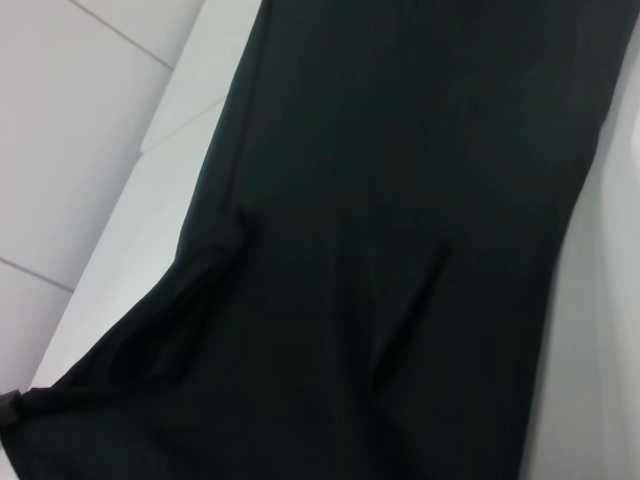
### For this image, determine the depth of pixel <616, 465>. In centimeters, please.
22.2

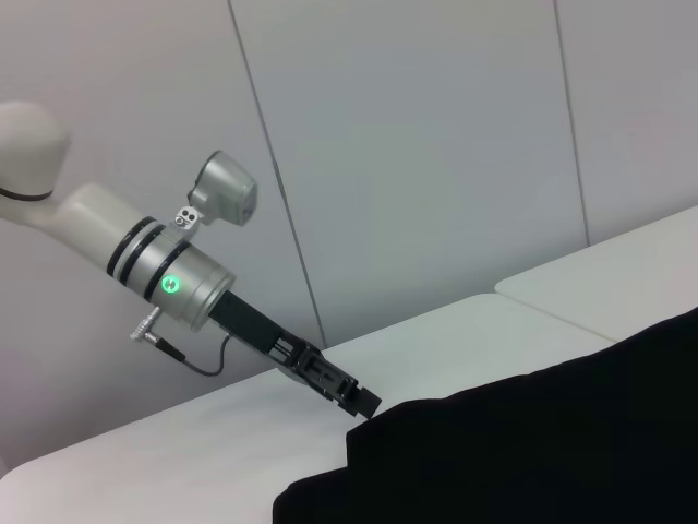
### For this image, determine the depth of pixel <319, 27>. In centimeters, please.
75.3

